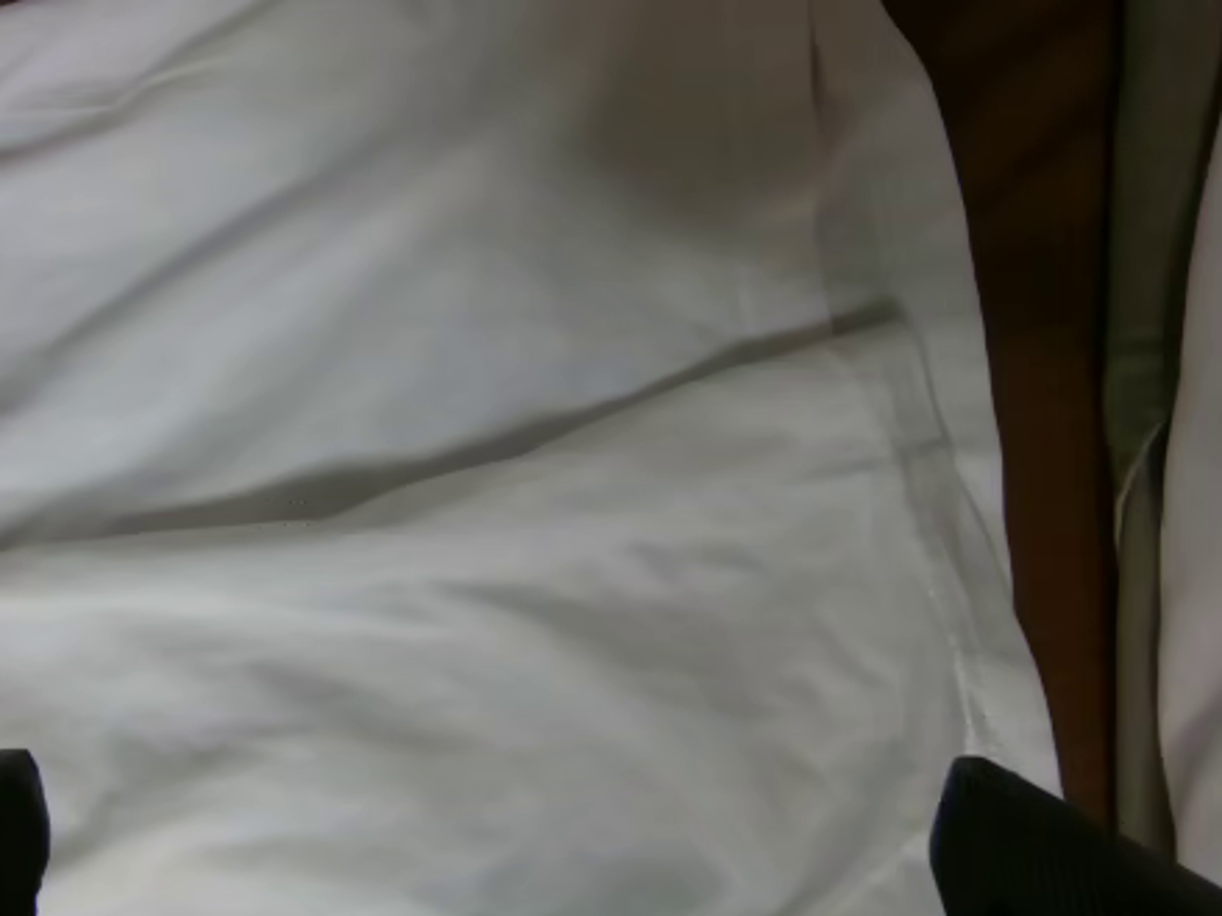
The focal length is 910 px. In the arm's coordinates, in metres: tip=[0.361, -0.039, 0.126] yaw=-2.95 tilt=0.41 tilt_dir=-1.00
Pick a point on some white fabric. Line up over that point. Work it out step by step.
White fabric: pixel (302, 427)
Going straight down, the gripper lands at: (573, 610)
Error right in the picture ≈ -0.072 m
Error up in the picture ≈ 0.045 m
Picture right, in the arm's axes = (cos(yaw), sin(yaw)) = (cos(-2.95), sin(-2.95)) = (-0.982, -0.190)
Picture up, in the arm's axes = (-sin(yaw), cos(yaw)) = (0.190, -0.982)
Move = error right × picture right + error up × picture up = -0.072 × (-0.982, -0.190) + 0.045 × (0.190, -0.982) = (0.079, -0.031) m
New position = tip + move = (0.361, -0.039) + (0.079, -0.031) = (0.440, -0.070) m
Distance to move = √(0.079² + (-0.031)²) = 0.085 m
Lined up before the move (within 0.02 m)? 0.085 ≥ 0.02, so no
